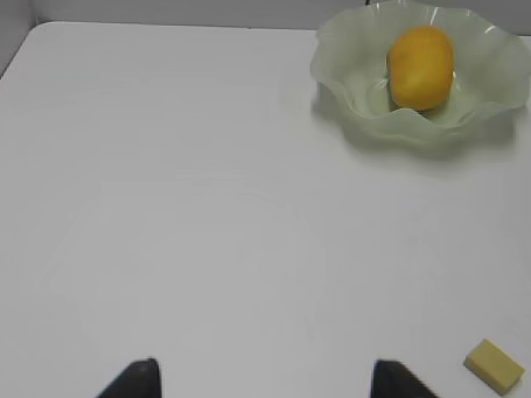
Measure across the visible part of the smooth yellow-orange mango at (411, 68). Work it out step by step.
True size ≈ 6.0 cm
Opposite edges: (389, 68), (453, 68)
Apparent size = 453 − 389 = 64 px
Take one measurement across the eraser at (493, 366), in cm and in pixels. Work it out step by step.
True size ≈ 2.3 cm
Opposite edges: (483, 379), (505, 353)
Apparent size = √((505 − 483)² + (379 − 353)²) = 34 px
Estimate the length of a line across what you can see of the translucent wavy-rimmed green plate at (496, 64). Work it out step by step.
True size ≈ 19.8 cm
Opposite edges: (313, 55), (529, 91)
Apparent size = √((529 − 313)² + (91 − 55)²) = 219 px
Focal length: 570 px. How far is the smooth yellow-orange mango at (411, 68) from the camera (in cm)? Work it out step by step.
Distance from the camera = focal length × true size / apparent size = 570 × 6.0 / 64 = 53.4 cm
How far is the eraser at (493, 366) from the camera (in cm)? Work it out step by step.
Distance from the camera = focal length × true size / apparent size = 570 × 2.3 / 34 = 38.6 cm
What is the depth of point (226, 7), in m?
0.673
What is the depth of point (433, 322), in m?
0.415
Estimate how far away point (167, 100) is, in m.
0.595
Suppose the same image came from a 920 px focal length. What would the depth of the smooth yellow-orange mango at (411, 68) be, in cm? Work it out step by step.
Distance from the camera = focal length × true size / apparent size = 920 × 6.0 / 64 = 86.2 cm
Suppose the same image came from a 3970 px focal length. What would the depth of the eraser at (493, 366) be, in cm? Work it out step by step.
Distance from the camera = focal length × true size / apparent size = 3970 × 2.3 / 34 = 268.6 cm
